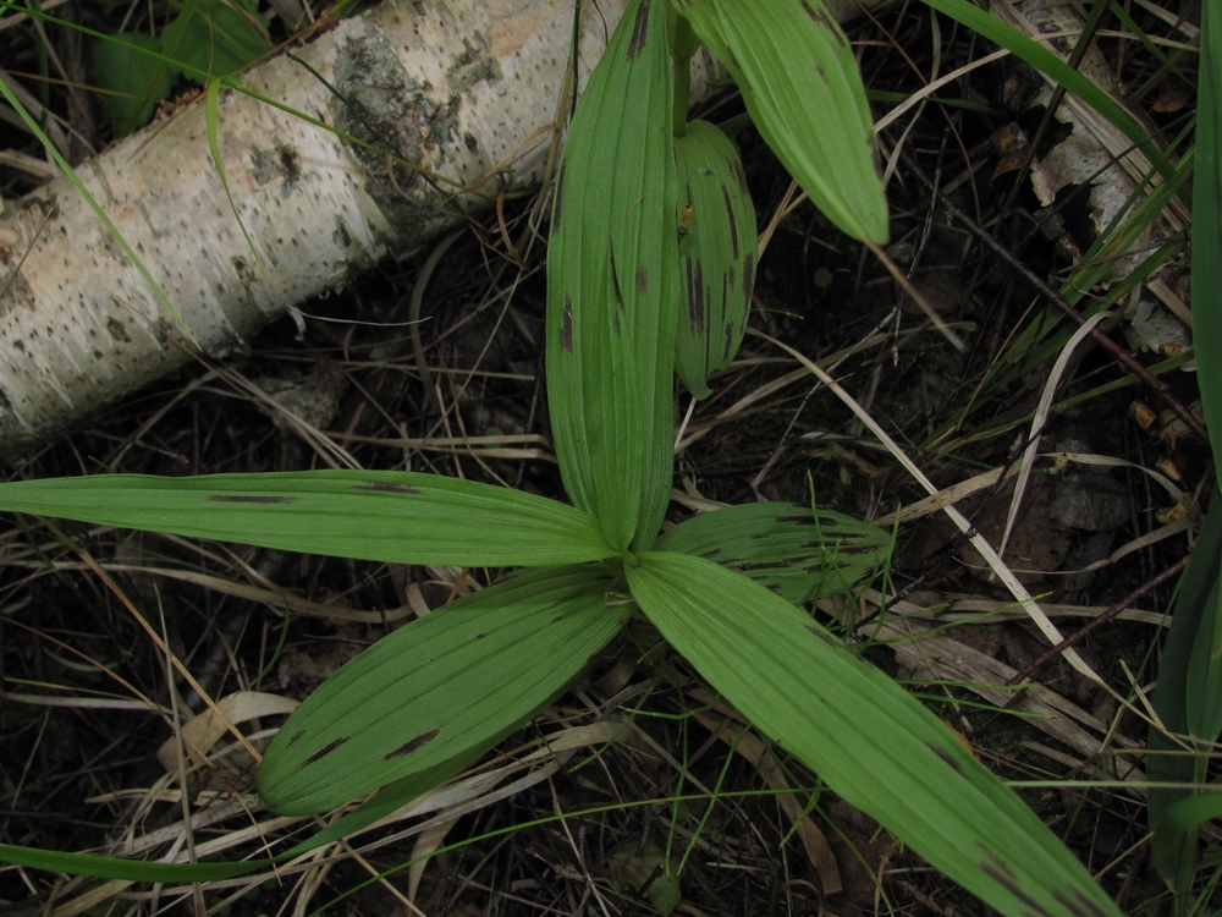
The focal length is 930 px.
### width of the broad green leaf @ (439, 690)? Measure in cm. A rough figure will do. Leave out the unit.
4

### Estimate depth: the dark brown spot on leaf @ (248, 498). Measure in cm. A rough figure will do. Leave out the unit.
22

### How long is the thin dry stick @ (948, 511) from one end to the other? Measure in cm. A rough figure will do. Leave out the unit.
15

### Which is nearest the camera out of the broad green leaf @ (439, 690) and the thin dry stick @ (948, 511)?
broad green leaf

